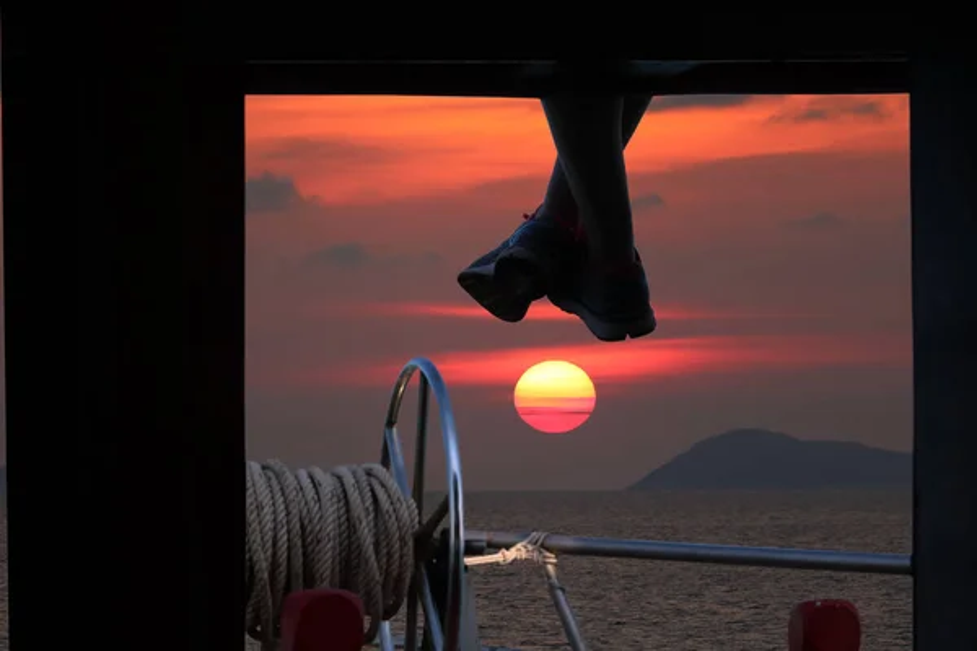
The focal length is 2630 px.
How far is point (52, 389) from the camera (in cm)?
286.6
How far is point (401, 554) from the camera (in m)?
4.818
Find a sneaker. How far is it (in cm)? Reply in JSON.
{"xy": [521, 267], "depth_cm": 449.1}
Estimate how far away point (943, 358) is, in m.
2.882
